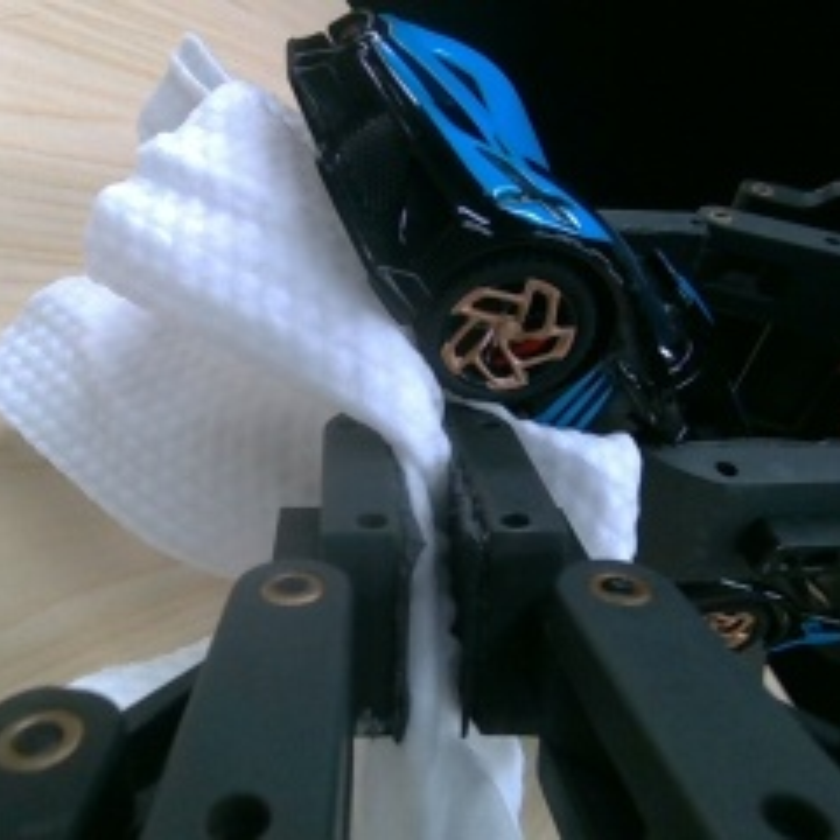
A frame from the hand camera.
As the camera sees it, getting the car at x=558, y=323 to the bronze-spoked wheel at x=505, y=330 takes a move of 7 millimeters left, 1 millimeter down and 1 millimeter forward.
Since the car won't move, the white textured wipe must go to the right in the image to meet it.
